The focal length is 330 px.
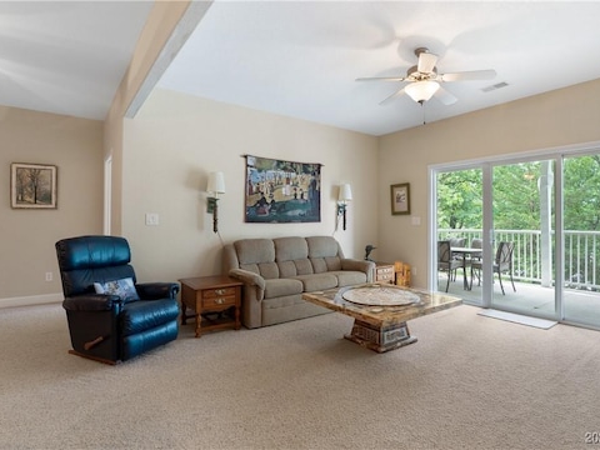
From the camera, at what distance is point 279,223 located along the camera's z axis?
4825 mm

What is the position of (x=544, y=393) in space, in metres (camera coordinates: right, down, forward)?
(1.71, 1.17, 2.13)

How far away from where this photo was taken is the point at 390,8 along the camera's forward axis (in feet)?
7.51

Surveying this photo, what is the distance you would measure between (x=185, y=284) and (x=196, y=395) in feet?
5.14

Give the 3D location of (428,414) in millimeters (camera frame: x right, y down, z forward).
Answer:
(801, 1172, 1976)

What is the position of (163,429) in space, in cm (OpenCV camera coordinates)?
(-77, 118, 201)

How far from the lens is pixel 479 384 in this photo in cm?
229

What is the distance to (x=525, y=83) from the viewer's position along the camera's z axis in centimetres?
341

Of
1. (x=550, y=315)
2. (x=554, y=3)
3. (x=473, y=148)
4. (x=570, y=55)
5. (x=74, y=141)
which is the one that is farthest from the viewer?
(x=74, y=141)

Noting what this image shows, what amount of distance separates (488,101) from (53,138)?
5.98m

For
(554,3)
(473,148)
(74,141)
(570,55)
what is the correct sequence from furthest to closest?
1. (74,141)
2. (473,148)
3. (570,55)
4. (554,3)

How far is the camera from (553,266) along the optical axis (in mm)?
3754

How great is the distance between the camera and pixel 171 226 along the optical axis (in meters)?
4.13

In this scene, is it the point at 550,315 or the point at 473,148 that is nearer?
the point at 550,315

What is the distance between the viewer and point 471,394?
7.12 ft

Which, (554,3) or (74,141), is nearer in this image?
(554,3)

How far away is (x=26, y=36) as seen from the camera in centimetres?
300

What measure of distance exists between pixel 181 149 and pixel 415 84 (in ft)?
9.13

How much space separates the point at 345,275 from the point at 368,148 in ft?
8.41

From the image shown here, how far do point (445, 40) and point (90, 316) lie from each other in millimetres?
3750

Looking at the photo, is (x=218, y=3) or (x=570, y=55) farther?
(x=570, y=55)

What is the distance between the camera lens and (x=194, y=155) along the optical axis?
4.24m

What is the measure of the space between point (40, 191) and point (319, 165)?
12.8 ft
